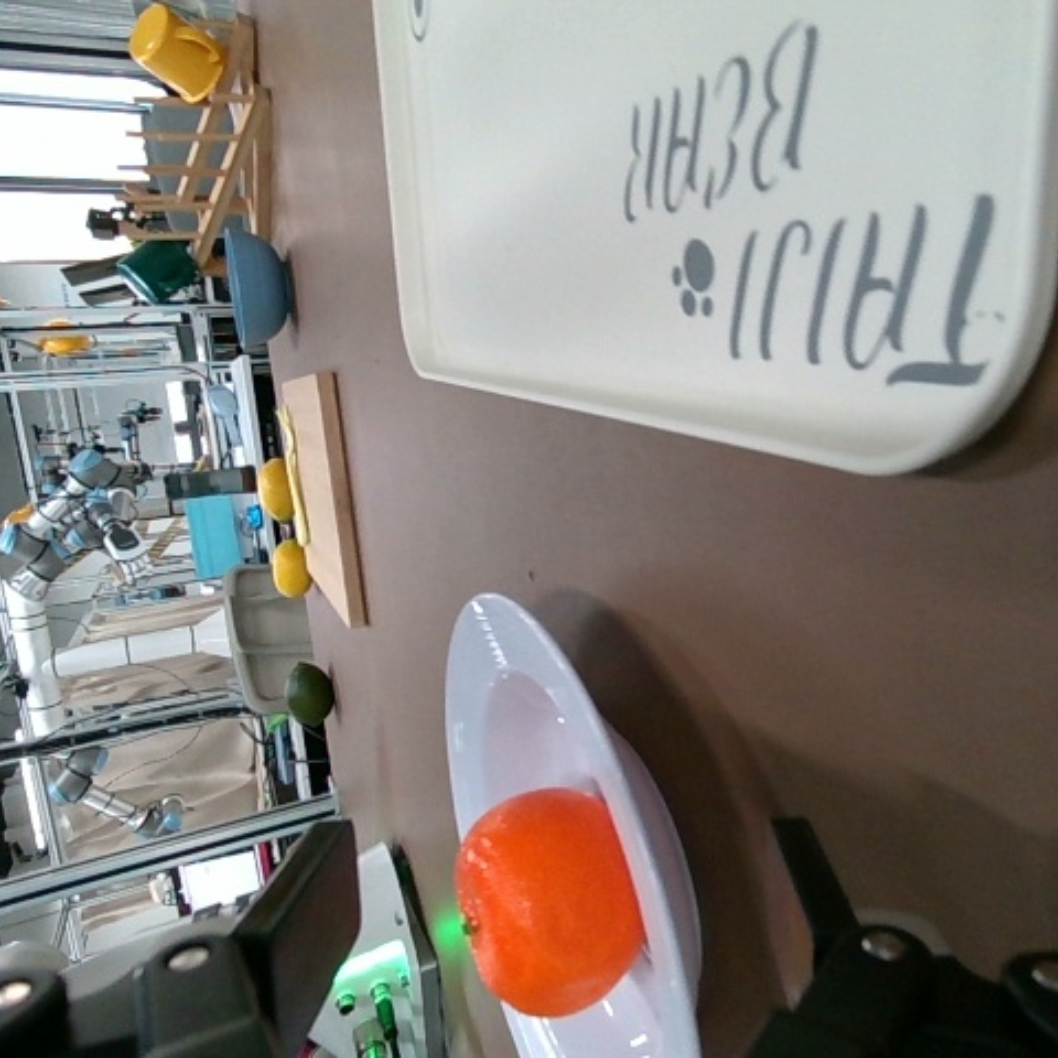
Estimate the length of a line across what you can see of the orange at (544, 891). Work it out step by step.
Real span ≈ 7.0 cm
Opposite edges: (519, 797), (578, 1011)
Span in pixels = √((578 − 519)² + (1011 − 797)²) = 222 px
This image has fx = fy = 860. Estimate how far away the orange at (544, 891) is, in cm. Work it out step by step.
Distance from the camera = focal length × real span / span in pixels = 860 × 7.0 / 222 = 27.1 cm
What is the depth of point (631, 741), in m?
0.300
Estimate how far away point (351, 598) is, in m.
0.801
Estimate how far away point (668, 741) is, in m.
0.275
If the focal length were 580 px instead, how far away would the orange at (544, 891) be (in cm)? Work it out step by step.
Distance from the camera = focal length × real span / span in pixels = 580 × 7.0 / 222 = 18.3 cm
